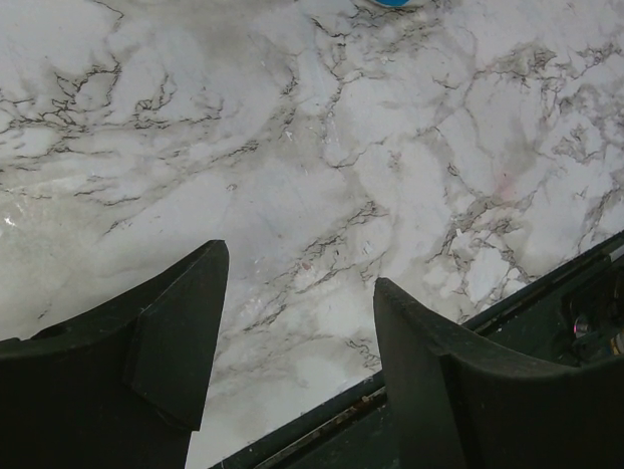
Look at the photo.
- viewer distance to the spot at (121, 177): 20.3 cm
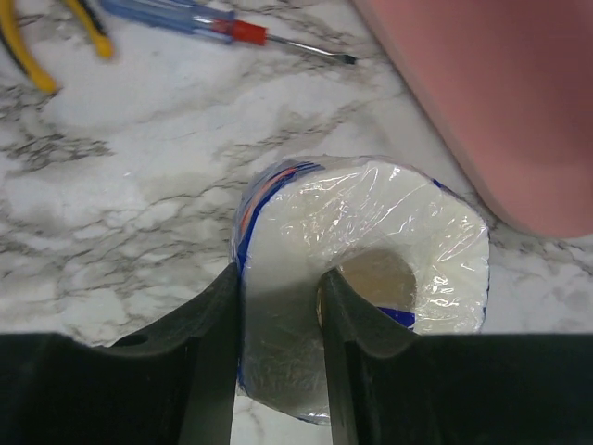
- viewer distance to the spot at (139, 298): 27.6 cm
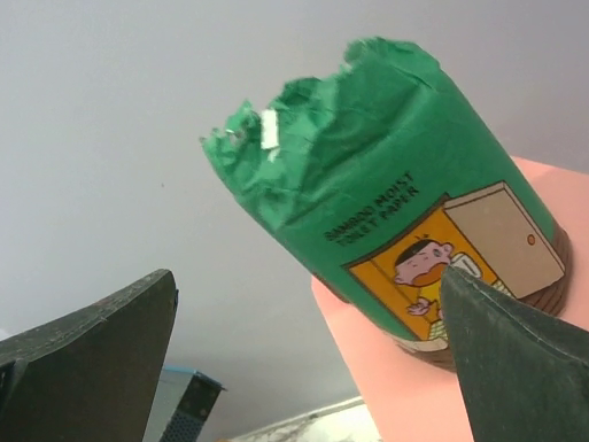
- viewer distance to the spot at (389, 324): 20.5 cm
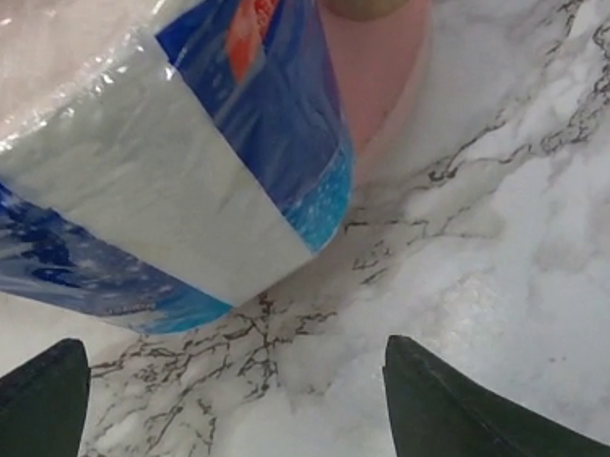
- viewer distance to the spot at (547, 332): 19.9 cm
